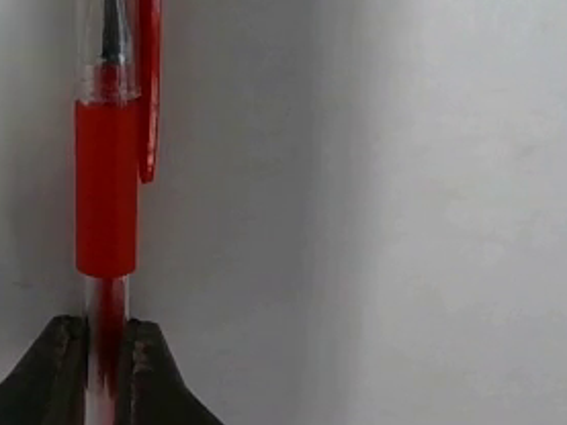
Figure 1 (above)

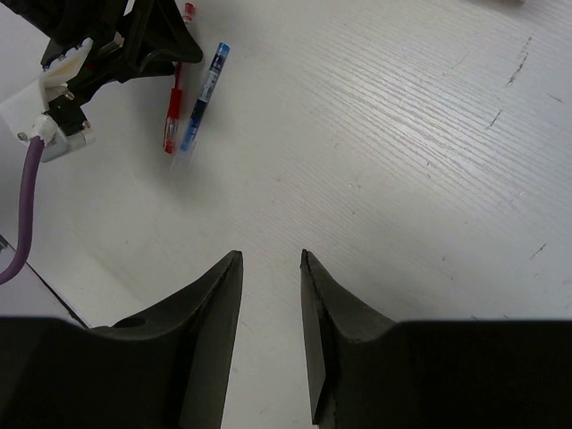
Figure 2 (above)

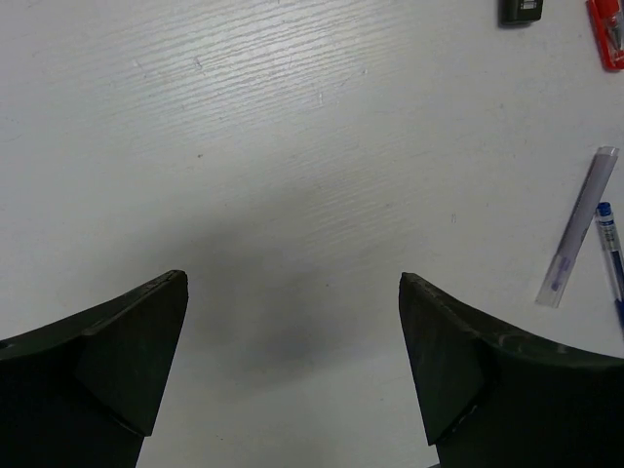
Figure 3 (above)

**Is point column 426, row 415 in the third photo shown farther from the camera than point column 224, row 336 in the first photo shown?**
Nope.

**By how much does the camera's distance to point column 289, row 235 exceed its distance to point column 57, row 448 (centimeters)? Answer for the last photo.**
17.5 cm.

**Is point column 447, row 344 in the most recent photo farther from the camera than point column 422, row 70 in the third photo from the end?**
Nope.

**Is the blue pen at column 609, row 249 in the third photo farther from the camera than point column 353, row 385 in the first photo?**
Yep.

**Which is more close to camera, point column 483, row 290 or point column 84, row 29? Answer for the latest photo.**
Point column 84, row 29.

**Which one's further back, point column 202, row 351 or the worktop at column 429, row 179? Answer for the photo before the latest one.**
The worktop at column 429, row 179.

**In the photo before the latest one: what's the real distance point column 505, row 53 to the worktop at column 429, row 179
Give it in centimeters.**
10.5 cm.

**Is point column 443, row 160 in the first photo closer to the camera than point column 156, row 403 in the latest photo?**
Nope.

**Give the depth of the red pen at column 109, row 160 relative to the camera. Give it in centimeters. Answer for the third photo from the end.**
12.6 cm.

